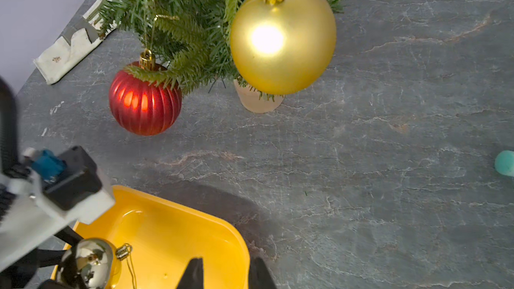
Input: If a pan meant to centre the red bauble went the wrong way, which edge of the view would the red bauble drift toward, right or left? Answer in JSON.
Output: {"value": "left"}
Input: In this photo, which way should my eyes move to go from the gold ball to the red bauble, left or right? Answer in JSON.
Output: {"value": "left"}
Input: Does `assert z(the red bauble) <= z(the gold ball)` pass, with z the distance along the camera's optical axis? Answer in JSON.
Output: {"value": "no"}
